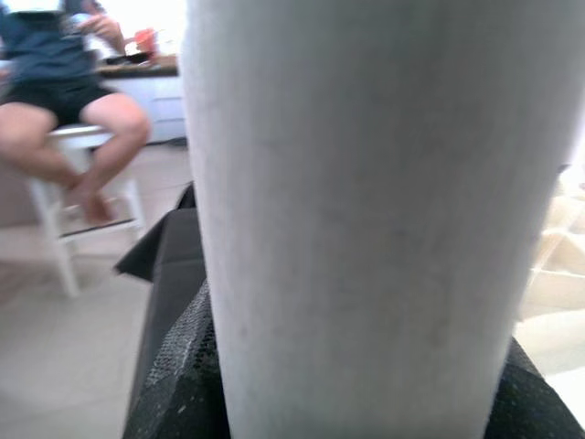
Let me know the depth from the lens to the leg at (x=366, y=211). roughly 4.6 centimeters
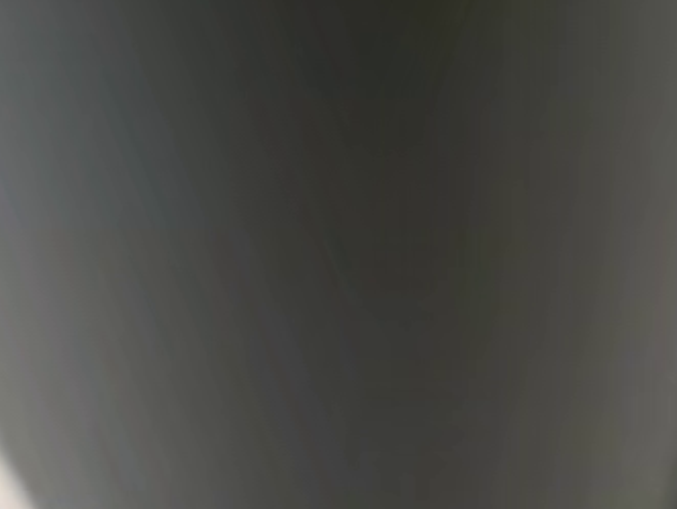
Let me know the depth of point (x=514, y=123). roughly 4.5 centimeters
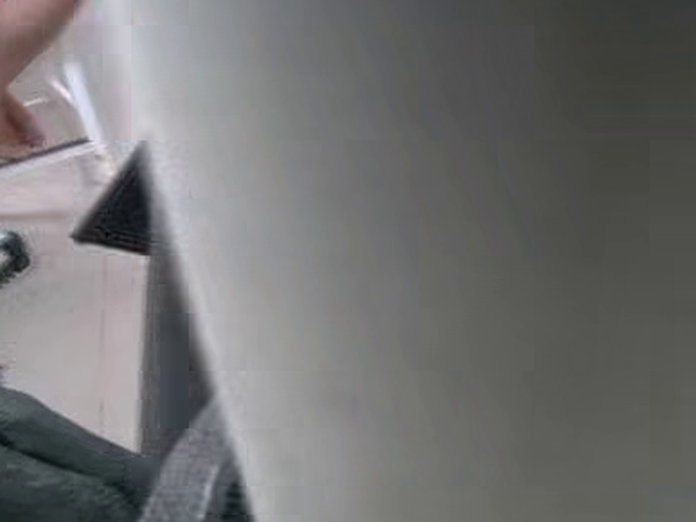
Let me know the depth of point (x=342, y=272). roughly 5.2 centimeters
